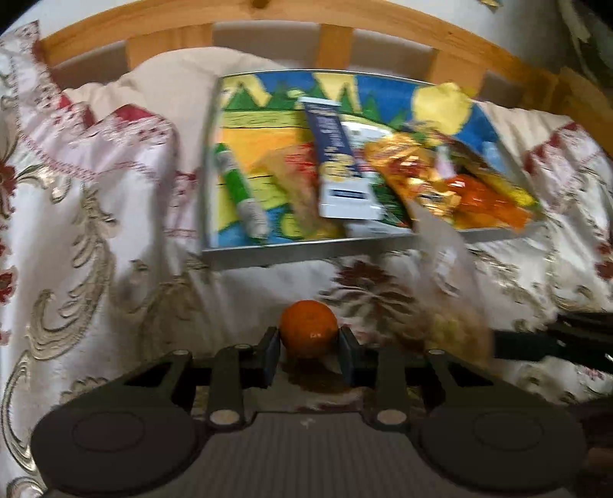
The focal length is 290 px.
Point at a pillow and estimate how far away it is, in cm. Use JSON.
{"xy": [172, 88], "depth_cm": 24.3}
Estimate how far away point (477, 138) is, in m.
0.308
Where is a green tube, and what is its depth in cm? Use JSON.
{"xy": [238, 191], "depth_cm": 20.8}
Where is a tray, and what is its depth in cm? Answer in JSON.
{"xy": [306, 254], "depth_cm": 21.1}
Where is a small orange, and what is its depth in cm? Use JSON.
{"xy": [308, 333], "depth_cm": 14.3}
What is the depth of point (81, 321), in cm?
11.2
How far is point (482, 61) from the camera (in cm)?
32.2
